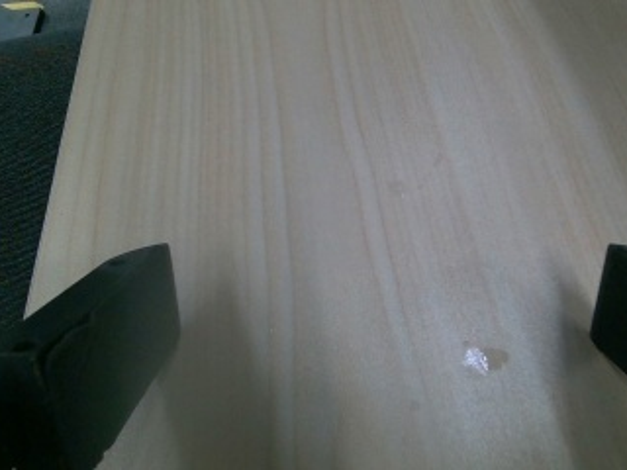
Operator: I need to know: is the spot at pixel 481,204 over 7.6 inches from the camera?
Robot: No
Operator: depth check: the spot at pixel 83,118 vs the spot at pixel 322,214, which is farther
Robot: spot at pixel 83,118
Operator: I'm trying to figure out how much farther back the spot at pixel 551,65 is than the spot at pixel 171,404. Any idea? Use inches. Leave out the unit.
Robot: 1.4
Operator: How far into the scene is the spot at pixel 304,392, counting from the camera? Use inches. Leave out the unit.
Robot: 3.6
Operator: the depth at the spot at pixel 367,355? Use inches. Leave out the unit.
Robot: 3.7
